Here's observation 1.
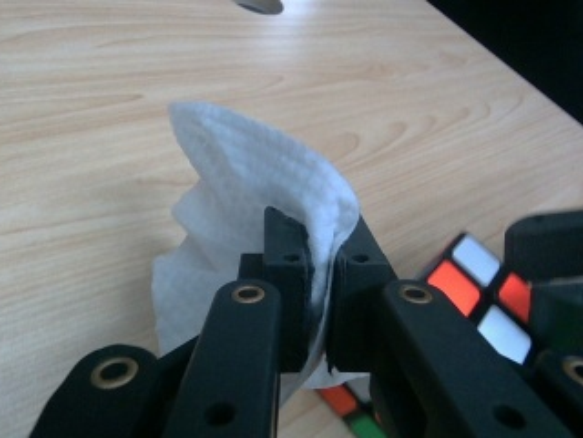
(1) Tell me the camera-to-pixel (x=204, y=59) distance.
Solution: 25.0 cm
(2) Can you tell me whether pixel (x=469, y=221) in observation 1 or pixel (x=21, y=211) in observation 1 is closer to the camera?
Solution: pixel (x=21, y=211) in observation 1
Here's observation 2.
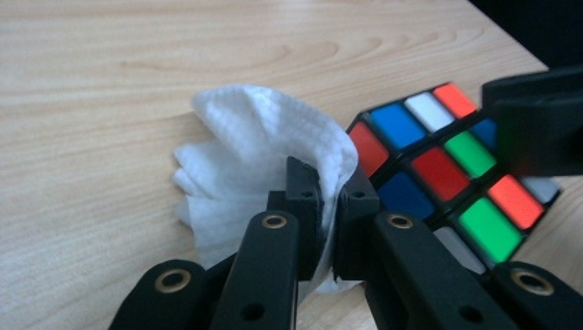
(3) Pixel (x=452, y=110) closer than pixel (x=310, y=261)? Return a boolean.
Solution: false
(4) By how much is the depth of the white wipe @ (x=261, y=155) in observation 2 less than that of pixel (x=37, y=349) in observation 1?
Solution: 2.4 cm
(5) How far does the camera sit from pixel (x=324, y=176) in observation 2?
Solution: 8.1 cm
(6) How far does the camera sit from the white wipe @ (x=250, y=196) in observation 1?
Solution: 9.8 cm
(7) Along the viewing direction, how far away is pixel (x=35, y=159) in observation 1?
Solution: 16.4 cm
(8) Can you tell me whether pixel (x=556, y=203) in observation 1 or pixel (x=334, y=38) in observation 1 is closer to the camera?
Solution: pixel (x=556, y=203) in observation 1
